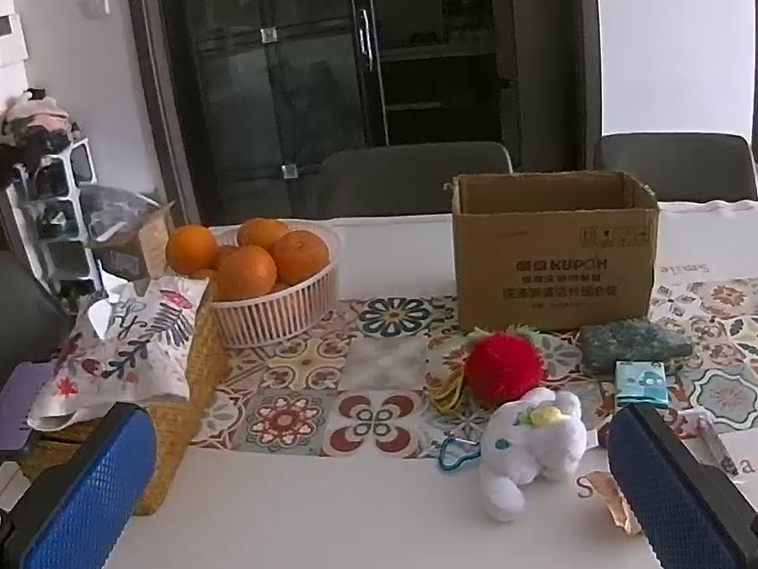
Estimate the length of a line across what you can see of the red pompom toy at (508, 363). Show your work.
Physical size ≈ 8.2 cm
Edges: (464, 384), (539, 350)
Apparent size = √((539 − 464)² + (384 − 350)²) = 82 px
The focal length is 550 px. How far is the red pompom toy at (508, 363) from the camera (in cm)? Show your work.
Distance from the camera = focal length × physical size ÷ apparent size = 550 × 8.2 ÷ 82 = 55.0 cm
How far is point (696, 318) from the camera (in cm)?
61.0
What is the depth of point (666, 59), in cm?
155.6
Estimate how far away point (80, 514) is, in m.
0.078
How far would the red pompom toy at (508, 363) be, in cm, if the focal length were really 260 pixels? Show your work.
Distance from the camera = focal length × physical size ÷ apparent size = 260 × 8.2 ÷ 82 = 26.0 cm
